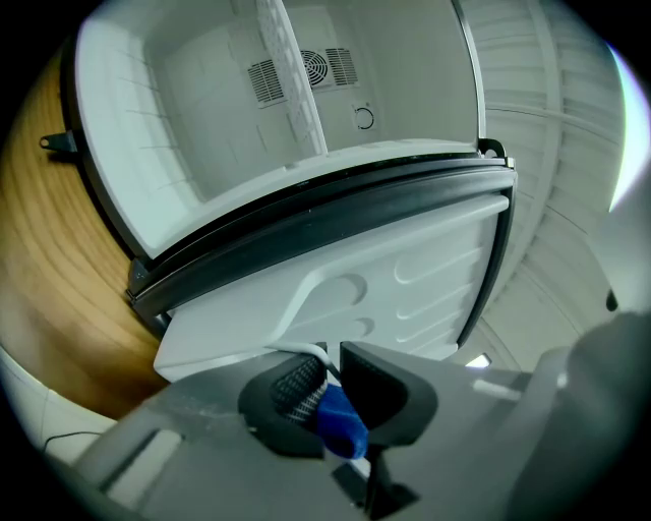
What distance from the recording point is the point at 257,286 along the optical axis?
9.8 centimetres

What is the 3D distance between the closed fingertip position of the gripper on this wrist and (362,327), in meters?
0.066

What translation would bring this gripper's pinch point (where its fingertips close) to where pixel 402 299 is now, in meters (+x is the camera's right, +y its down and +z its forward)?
(0.070, -0.015, 0.049)

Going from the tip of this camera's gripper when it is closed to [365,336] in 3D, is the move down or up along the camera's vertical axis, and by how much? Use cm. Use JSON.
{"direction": "down", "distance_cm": 3.6}

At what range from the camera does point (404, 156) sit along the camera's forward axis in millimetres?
121

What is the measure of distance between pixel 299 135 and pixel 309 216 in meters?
0.272

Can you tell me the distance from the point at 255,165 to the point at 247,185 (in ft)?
0.575

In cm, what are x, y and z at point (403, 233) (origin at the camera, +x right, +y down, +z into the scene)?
(5.0, -2.2, 10.0)

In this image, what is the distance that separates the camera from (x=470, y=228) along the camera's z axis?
131 millimetres

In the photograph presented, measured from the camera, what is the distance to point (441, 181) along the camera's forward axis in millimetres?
95

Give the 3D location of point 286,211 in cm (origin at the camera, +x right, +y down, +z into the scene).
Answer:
(-2.8, -3.4, 9.2)

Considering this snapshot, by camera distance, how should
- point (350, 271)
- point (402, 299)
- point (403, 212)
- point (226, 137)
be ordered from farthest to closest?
point (226, 137)
point (402, 299)
point (350, 271)
point (403, 212)

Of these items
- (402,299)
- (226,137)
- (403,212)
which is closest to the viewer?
(403,212)

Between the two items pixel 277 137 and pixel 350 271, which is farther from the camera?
pixel 277 137

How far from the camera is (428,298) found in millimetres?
172

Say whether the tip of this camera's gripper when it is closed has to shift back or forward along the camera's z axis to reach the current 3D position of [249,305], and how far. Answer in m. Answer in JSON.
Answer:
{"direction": "back", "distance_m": 0.024}

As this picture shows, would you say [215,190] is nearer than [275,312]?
No

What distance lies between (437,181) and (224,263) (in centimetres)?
16.6

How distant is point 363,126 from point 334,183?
0.293m

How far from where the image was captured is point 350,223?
98mm

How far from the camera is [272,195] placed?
0.381 feet

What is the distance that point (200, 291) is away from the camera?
0.321ft

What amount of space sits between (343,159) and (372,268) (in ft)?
0.322

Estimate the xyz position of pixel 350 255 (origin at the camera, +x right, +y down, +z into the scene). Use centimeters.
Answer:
(1.2, -0.6, 9.8)

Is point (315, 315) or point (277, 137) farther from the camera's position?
point (277, 137)

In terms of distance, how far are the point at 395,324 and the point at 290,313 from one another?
15.4cm

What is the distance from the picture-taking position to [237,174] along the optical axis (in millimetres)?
253
